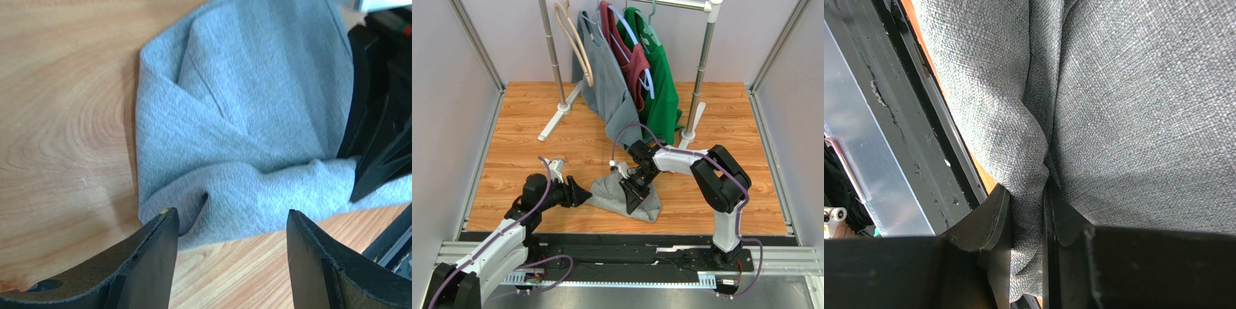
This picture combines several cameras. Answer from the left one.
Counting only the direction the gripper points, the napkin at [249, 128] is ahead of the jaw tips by 3.8 inches.
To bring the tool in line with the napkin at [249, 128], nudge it right.
